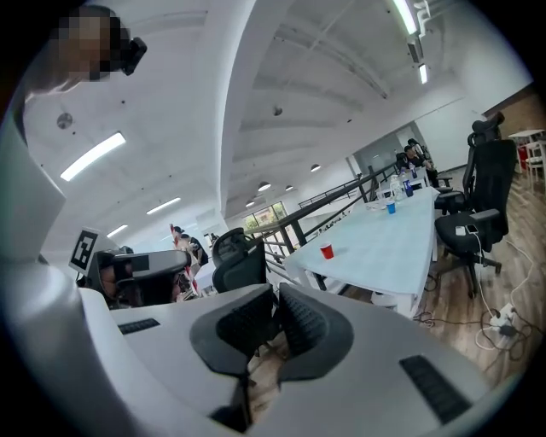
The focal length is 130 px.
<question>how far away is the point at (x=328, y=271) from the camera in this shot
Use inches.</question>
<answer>It's 23 in away.</answer>
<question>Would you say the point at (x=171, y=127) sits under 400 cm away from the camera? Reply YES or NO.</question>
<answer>YES</answer>
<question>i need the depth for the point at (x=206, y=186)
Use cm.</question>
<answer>The camera is 516 cm from the point at (x=206, y=186).</answer>
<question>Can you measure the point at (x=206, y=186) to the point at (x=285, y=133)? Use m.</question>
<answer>Straight line: 3.94 m.</answer>
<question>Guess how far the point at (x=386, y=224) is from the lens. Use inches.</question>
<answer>26 in from the camera.</answer>
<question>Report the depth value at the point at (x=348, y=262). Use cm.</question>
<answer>Its depth is about 56 cm.</answer>
